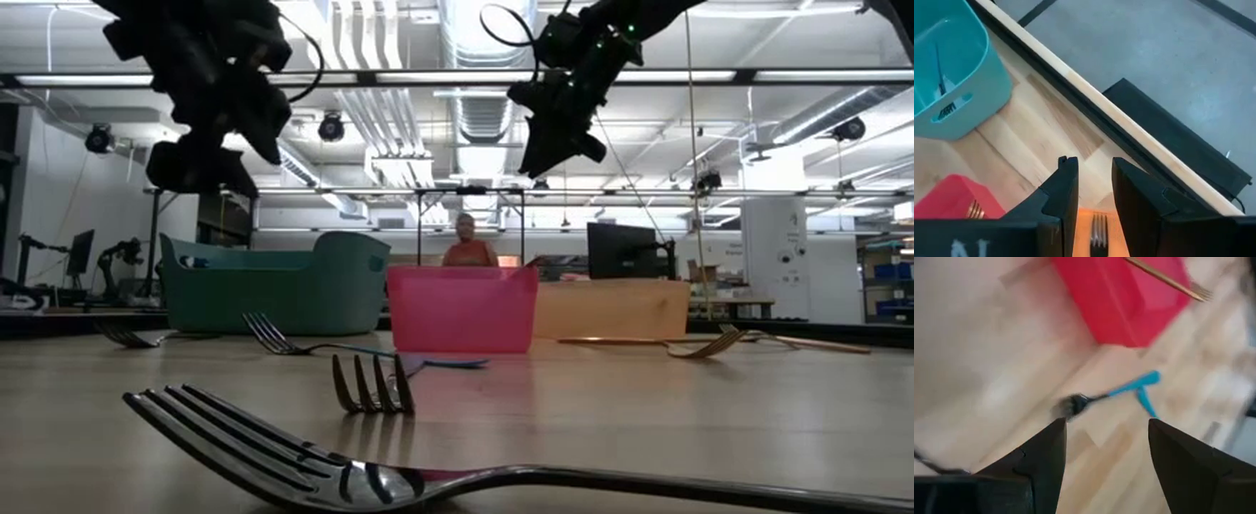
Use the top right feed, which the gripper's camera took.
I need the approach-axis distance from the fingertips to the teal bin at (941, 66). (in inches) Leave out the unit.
14.0

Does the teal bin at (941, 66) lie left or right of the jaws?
left

